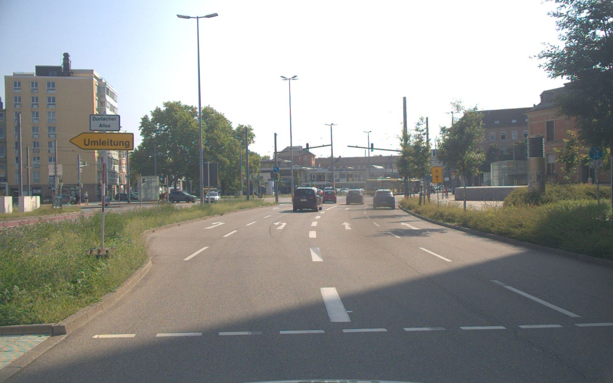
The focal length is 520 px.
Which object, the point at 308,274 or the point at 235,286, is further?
the point at 308,274

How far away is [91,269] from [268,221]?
18.5 metres

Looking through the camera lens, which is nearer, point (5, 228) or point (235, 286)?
point (235, 286)

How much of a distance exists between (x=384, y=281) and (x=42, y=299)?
5.25m

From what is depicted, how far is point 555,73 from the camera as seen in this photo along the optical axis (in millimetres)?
12430

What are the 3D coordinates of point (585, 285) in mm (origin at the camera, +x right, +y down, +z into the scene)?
(4498, 1523, 8480)

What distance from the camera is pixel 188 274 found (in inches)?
373

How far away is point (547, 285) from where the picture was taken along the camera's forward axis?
8588 millimetres

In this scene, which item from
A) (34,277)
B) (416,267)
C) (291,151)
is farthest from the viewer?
(291,151)

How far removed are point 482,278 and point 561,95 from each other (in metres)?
6.37

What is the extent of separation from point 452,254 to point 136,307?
820 cm

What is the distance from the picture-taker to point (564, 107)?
12.1 metres

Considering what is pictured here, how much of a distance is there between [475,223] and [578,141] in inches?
320

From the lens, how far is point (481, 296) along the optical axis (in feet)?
24.8

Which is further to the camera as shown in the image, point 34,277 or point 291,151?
point 291,151

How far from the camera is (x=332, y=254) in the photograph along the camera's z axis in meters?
12.8

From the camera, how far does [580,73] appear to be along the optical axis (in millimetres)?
12235

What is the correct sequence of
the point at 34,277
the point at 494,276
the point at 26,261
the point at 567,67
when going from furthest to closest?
the point at 567,67 > the point at 494,276 > the point at 26,261 > the point at 34,277

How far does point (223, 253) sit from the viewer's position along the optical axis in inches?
507

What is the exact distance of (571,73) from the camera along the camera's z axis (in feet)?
37.8

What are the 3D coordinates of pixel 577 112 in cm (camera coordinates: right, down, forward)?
(618, -168, 1199)

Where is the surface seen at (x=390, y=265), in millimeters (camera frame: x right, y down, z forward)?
(1671, 1549, 10933)

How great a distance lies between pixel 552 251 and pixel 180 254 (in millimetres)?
9369
